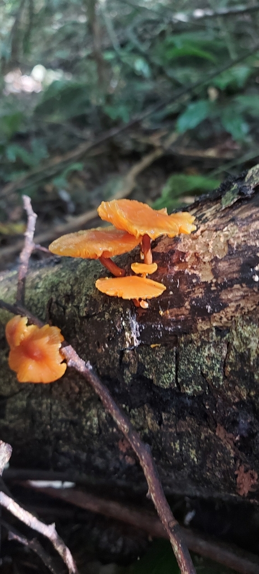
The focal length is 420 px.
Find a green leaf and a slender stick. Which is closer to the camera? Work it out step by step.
Green leaf: at (183, 189), depth ≈ 41.5 cm
Slender stick: at (26, 248), depth ≈ 25.2 cm
Depths: 25.2 < 41.5
Answer: slender stick
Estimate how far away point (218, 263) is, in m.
0.188
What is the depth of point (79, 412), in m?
0.223
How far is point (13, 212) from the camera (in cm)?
58.9
